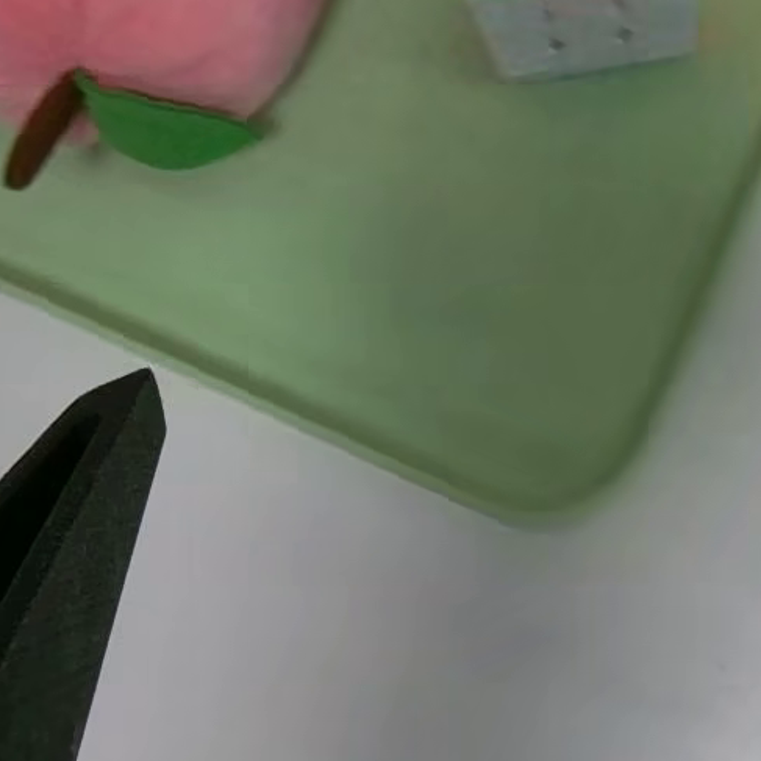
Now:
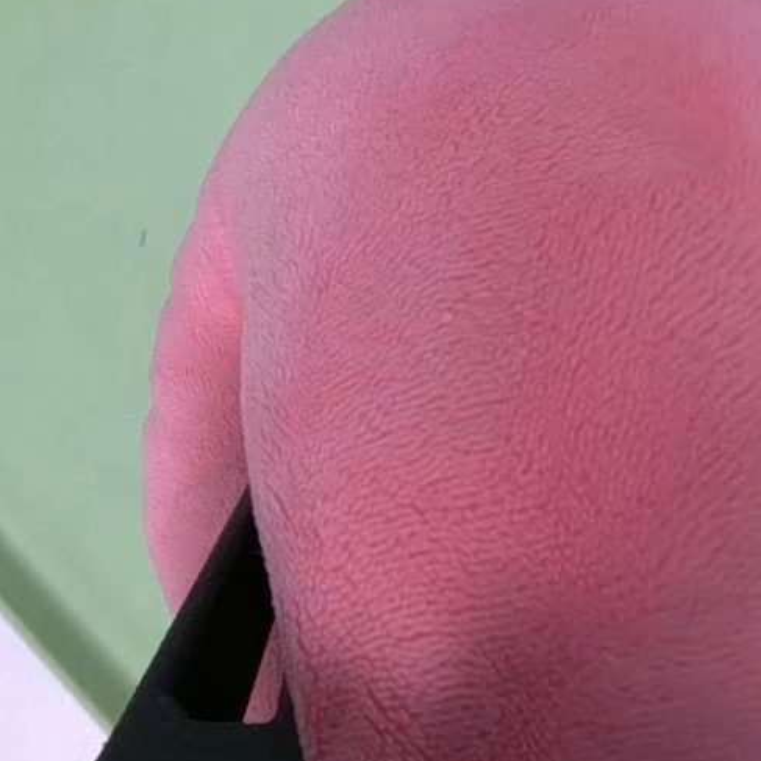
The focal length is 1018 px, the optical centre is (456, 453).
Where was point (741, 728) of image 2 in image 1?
out of view
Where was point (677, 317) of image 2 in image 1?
out of view
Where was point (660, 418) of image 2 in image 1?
out of view
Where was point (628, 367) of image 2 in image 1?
out of view
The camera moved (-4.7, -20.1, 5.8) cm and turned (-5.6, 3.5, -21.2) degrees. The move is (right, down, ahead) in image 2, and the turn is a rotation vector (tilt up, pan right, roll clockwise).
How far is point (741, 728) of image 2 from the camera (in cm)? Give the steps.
Match in image 1: out of view, so can't triangulate
Depth ≈ 7.5 cm
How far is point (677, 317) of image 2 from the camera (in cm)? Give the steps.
Match in image 1: out of view, so can't triangulate
Depth ≈ 7.8 cm
